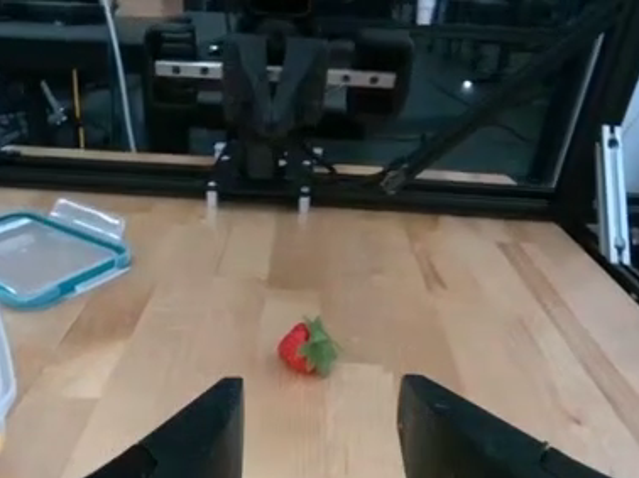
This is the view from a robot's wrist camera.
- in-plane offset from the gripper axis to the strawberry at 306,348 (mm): 16 to the right; 92 down
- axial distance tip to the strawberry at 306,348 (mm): 234
